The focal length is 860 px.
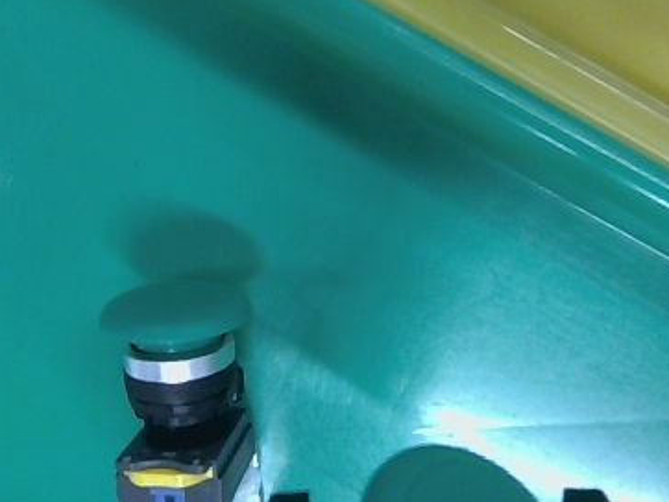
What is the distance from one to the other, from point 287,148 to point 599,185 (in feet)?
0.276

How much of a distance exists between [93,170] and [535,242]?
0.409ft

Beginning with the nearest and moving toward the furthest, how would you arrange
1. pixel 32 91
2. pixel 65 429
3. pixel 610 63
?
pixel 610 63, pixel 32 91, pixel 65 429

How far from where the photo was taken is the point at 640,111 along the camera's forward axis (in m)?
0.217

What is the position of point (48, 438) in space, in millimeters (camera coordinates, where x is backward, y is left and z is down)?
(-268, 87, 57)

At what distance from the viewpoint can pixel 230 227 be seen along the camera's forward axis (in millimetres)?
244

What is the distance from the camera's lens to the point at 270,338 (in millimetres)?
250

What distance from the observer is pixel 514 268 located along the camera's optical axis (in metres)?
0.233

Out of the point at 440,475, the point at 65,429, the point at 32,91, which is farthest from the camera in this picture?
the point at 65,429

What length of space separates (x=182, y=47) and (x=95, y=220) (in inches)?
2.21

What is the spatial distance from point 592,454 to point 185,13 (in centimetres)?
16.6

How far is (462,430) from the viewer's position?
24.7cm

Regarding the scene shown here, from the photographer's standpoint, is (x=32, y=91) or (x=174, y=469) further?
(x=32, y=91)

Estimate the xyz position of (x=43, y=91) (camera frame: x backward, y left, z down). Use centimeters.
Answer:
(-24.2, 8.1, -4.5)

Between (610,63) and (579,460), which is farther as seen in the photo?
(579,460)

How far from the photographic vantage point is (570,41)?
222 mm

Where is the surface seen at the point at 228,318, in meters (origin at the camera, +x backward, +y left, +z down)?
(-0.223, 0.027, 0.017)

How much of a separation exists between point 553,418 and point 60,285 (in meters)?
0.147

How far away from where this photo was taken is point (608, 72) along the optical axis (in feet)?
0.728

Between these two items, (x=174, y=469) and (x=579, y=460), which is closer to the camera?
(x=174, y=469)

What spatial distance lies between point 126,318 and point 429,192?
0.086 m

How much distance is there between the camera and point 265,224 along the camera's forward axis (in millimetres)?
242

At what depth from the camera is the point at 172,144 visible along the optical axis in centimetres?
24.0
